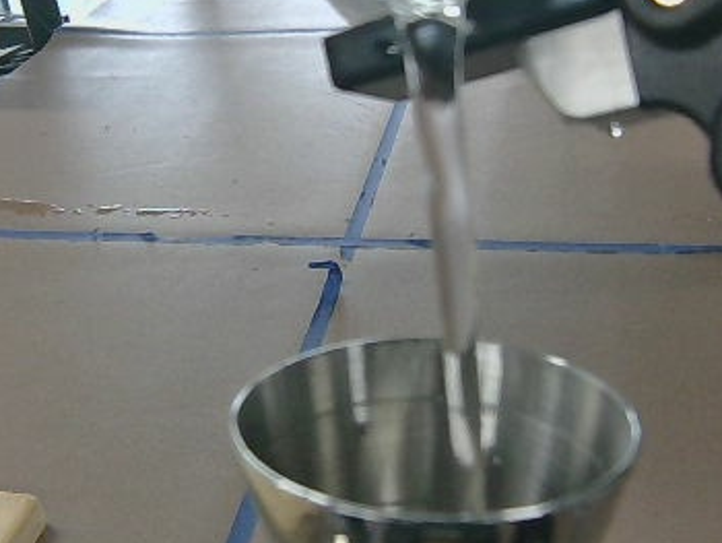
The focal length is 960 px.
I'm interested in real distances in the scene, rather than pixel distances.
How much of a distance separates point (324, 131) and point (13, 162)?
24.8 cm

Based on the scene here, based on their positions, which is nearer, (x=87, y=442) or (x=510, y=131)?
(x=87, y=442)

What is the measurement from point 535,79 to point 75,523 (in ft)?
1.19

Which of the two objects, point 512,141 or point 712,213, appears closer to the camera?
point 712,213

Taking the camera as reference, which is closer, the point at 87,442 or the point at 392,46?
the point at 392,46

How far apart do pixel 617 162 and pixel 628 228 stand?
3.53 inches

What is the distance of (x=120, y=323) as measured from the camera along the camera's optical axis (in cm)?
54.9

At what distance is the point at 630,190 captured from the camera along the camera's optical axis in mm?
625

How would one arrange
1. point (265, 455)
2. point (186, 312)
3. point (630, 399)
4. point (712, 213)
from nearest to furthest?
point (265, 455), point (630, 399), point (186, 312), point (712, 213)

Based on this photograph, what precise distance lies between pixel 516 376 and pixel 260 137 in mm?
544

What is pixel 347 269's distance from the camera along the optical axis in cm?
57.5

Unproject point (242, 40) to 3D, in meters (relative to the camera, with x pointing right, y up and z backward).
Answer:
(-0.119, 0.232, -0.951)

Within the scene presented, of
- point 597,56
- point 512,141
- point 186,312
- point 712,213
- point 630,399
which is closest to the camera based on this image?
point 597,56

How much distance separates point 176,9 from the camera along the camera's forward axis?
1.06 metres

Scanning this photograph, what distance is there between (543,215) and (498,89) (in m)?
0.21

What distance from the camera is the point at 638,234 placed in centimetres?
57.8

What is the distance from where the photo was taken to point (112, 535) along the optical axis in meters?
0.41

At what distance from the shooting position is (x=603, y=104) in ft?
0.38

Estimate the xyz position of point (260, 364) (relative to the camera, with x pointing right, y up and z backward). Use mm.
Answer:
(-52, -48, -504)

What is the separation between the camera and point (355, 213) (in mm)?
632

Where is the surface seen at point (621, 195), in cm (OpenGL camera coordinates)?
(16.9, 5.0, -62.1)

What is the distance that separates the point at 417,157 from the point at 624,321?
233 millimetres

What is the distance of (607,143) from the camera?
0.69 m
